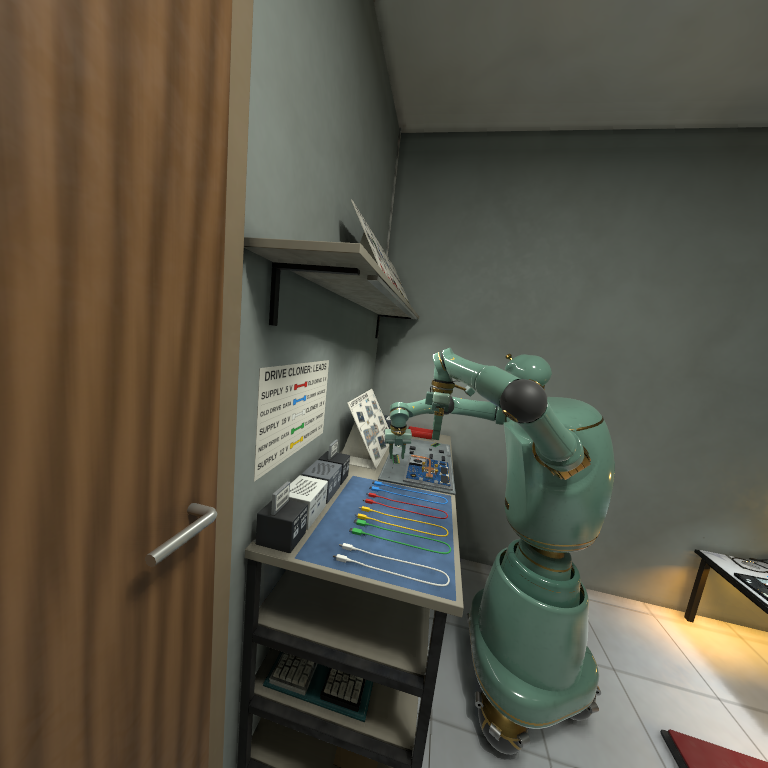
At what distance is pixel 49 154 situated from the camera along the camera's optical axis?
0.271 metres

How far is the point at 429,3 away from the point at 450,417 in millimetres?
1735

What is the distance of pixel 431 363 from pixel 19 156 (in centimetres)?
165.6

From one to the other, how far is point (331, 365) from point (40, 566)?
87.3 cm

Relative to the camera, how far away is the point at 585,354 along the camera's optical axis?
63.89 inches

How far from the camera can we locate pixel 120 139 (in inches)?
12.77

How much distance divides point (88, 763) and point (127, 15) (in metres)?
0.901

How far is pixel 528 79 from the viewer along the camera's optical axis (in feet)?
4.135

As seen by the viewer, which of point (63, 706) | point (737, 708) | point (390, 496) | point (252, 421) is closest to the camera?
point (63, 706)

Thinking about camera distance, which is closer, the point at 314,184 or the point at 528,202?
the point at 314,184

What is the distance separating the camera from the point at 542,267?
161.2cm

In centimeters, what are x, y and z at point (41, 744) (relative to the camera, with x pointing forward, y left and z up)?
(33.1, 38.4, -40.5)

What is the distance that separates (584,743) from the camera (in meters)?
1.053

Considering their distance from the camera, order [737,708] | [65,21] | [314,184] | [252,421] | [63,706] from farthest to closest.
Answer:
[737,708] → [314,184] → [252,421] → [63,706] → [65,21]

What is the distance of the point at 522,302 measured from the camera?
1653 millimetres

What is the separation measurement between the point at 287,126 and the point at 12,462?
76.4 cm

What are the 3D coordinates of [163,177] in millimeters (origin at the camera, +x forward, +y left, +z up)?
(376, 281, 263)

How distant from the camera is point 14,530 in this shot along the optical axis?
284 mm

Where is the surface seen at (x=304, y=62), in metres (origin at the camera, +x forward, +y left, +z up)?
(0.687, 0.185, 0.750)

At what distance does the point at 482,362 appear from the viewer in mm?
1735

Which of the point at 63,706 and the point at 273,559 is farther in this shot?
the point at 273,559

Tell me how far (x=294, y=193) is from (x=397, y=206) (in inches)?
46.83

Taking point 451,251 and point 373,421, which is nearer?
point 373,421
